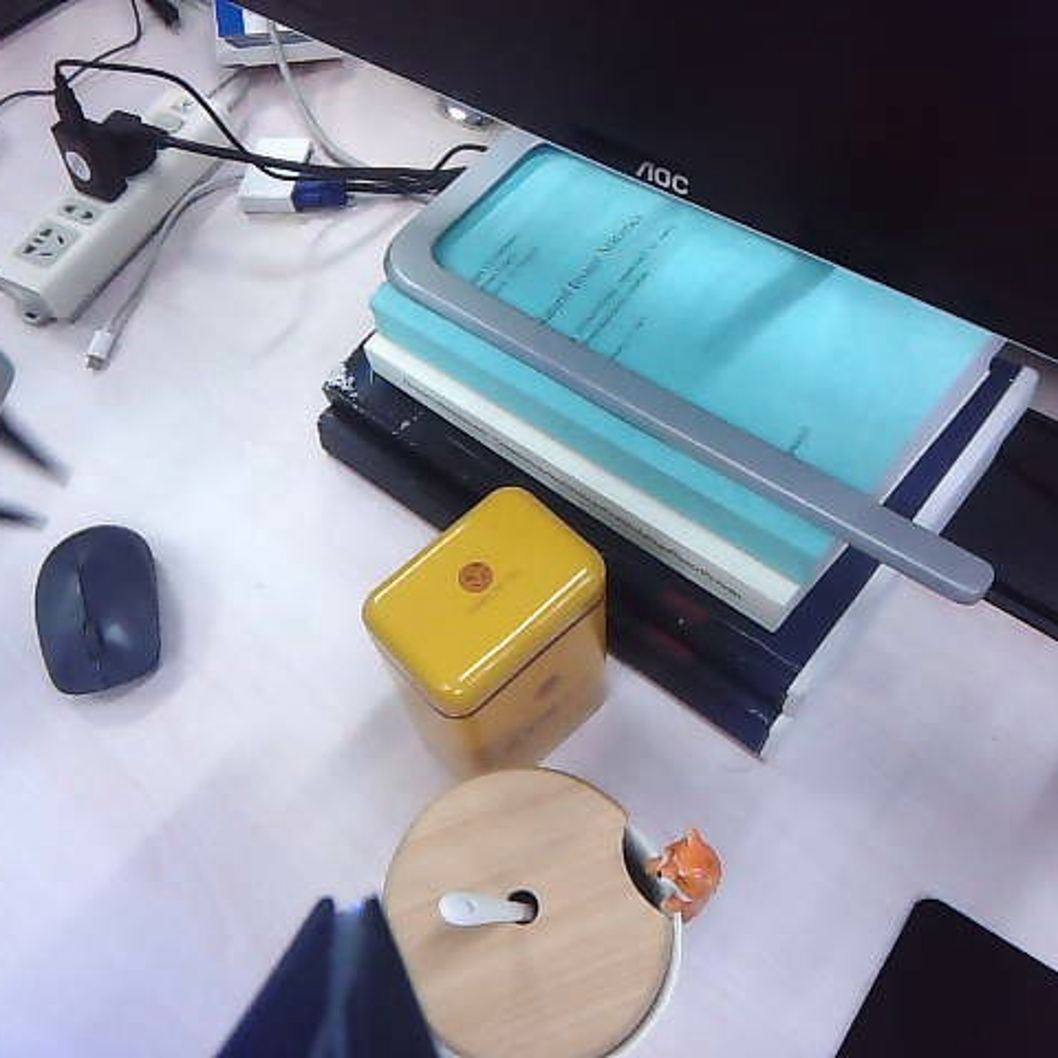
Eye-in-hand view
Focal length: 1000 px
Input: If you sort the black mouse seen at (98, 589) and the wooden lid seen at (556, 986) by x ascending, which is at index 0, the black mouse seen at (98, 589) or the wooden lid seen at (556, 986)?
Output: the black mouse
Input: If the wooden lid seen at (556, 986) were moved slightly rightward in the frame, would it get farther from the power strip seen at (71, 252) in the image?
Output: yes
